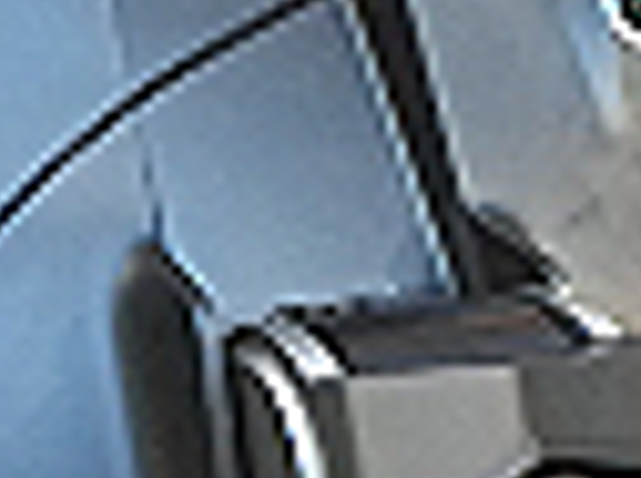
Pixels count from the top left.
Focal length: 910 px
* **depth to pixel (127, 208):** 42.7 cm
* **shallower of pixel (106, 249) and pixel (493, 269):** Pixel (106, 249)
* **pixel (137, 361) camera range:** 40.4 cm
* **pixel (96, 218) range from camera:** 42.0 cm
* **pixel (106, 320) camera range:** 40.6 cm
